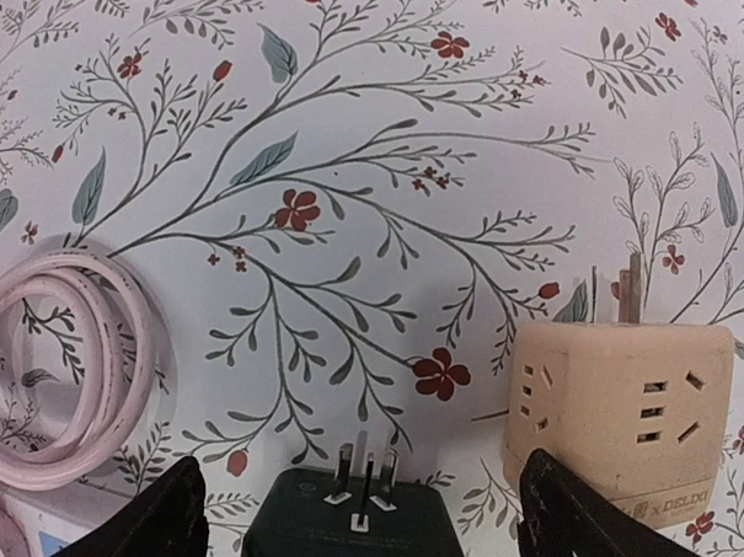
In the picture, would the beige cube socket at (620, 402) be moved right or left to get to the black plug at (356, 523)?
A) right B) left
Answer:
B)
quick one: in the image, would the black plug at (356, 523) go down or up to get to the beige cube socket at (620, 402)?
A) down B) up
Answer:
B)
